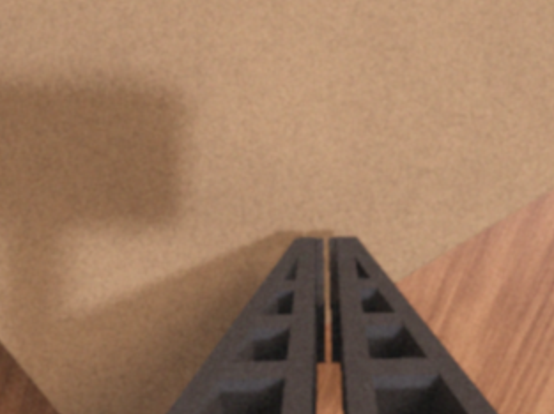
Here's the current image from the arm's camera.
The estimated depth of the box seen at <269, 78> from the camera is thirteen centimetres.
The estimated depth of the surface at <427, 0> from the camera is twelve centimetres.
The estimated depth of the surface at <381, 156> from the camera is thirteen centimetres.
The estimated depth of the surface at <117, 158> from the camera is thirteen centimetres.
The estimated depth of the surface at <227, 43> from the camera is thirteen centimetres.
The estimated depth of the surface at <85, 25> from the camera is thirteen centimetres.
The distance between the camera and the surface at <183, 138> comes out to thirteen centimetres.
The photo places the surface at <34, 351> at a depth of fifteen centimetres.
